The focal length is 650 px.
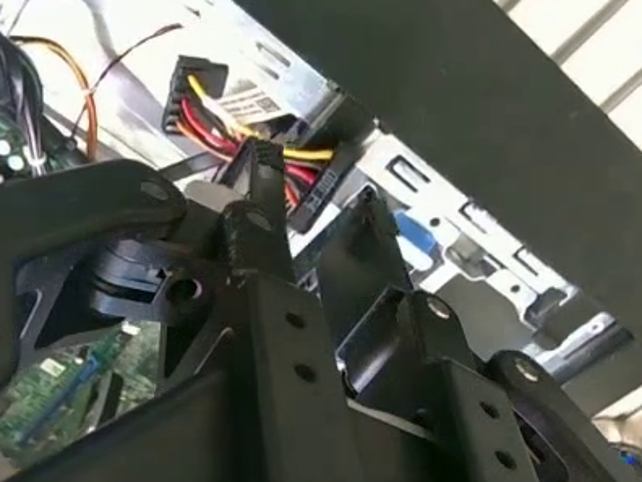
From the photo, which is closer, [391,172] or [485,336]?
[391,172]

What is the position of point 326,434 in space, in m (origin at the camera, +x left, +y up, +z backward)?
(-0.001, -0.022, -0.073)

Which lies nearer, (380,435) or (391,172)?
(380,435)

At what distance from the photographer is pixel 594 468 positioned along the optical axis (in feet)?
0.335

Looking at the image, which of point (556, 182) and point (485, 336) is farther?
point (485, 336)

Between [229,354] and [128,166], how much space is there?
1.61 inches

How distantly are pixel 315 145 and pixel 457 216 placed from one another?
0.044 m

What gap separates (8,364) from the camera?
6.5 centimetres

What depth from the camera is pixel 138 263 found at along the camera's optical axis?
3.93 inches

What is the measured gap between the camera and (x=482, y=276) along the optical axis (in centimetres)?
20.0

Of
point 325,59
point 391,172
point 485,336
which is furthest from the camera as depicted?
point 485,336

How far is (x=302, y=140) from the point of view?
0.540ft

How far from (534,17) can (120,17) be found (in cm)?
20.0

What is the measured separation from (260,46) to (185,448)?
0.102 meters

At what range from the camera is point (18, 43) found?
286 mm

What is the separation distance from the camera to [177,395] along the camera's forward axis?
7.6 cm

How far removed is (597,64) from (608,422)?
10.20 inches

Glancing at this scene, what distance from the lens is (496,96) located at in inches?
6.02

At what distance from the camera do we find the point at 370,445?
8.5 centimetres

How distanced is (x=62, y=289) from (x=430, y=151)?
0.096 metres

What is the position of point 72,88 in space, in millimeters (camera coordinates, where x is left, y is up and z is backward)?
(126, 78, -317)

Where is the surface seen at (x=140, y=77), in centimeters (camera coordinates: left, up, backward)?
(9.2, 8.3, -32.0)

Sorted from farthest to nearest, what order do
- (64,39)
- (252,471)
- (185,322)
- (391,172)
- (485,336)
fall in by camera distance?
(64,39), (485,336), (391,172), (185,322), (252,471)
